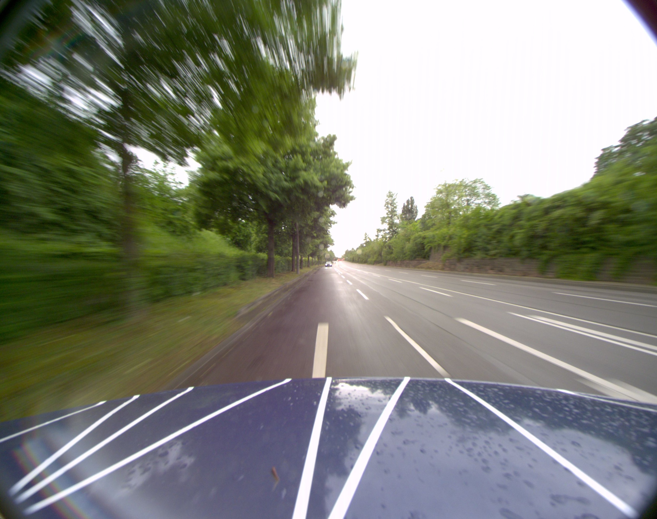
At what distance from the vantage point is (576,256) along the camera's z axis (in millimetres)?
12139

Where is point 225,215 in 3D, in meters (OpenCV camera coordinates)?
(-6.81, -3.02, 15.02)

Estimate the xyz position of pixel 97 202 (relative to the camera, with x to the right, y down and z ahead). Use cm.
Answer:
(-1014, -259, 1009)

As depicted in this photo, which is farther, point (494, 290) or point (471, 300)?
point (494, 290)

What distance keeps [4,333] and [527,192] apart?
24.3m

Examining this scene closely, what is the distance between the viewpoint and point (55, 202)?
8630mm

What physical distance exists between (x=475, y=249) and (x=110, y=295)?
76.2 feet

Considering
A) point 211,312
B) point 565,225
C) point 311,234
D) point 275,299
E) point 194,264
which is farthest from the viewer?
point 311,234

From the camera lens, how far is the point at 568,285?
1165cm

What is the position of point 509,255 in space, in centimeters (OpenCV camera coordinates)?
(1304, -45, 1679)

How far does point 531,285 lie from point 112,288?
16.9m

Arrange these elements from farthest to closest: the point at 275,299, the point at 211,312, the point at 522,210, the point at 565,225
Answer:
1. the point at 522,210
2. the point at 565,225
3. the point at 275,299
4. the point at 211,312

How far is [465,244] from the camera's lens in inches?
849

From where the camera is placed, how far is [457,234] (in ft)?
75.2

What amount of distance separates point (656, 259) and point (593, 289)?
7.05 ft

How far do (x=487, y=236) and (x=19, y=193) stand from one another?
85.5 ft

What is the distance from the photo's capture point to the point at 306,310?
7.89 m

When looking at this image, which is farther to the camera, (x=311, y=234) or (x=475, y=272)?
(x=311, y=234)

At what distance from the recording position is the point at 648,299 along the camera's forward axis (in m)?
8.06

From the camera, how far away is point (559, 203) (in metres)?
12.8

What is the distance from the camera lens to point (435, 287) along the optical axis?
13.3m

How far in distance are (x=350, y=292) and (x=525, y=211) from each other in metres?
14.1

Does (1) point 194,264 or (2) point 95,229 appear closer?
(1) point 194,264
